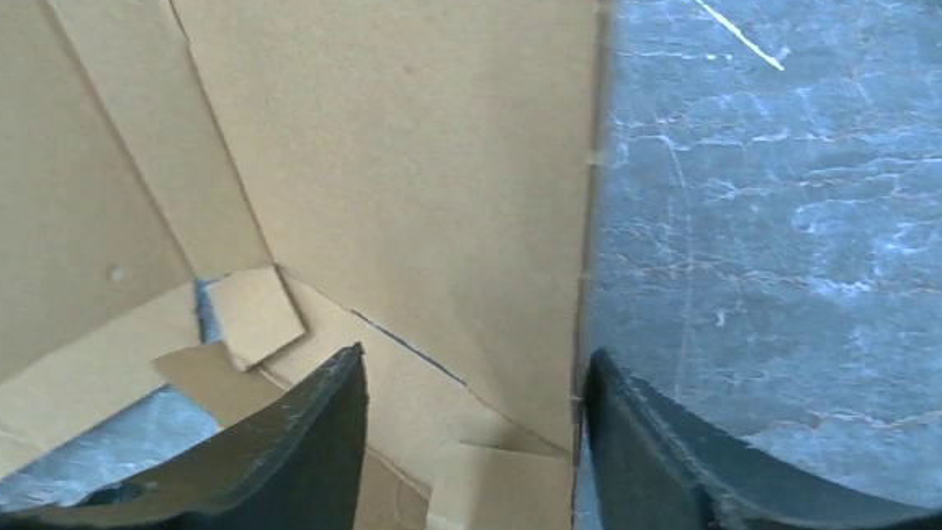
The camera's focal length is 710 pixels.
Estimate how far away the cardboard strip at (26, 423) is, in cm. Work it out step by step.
Physical size ≈ 2.6 cm
Edges: (5, 383), (43, 454)
Size in the image = sqrt((43 - 5)^2 + (454 - 383)^2) = 81 px
Depth = focal length * physical size / size in the image = 710 * 2.6 / 81 = 22.8 cm
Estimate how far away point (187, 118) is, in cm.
21.0
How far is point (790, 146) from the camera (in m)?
0.263
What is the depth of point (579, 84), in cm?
11.6
